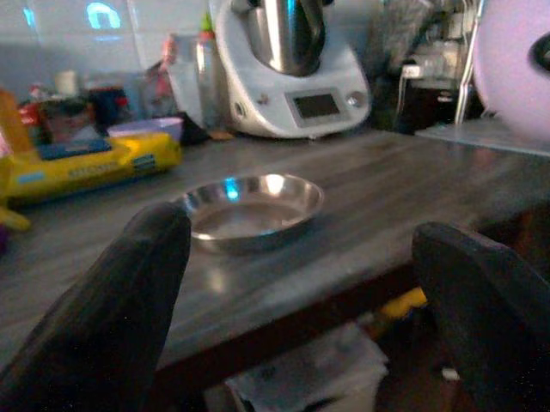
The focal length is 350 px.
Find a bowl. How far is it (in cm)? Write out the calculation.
Position in the image: (168, 124)
Edges: (117, 125), (181, 129)
Size in the image = √((181 − 117)² + (129 − 125)²) = 64 px
Physical size ≈ 13.3 cm
Distance = focal length × physical size / size in the image = 350 × 13.3 / 64 = 72.7 cm
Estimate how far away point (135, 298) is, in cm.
6.4
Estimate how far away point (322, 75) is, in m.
0.731
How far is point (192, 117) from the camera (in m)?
0.794
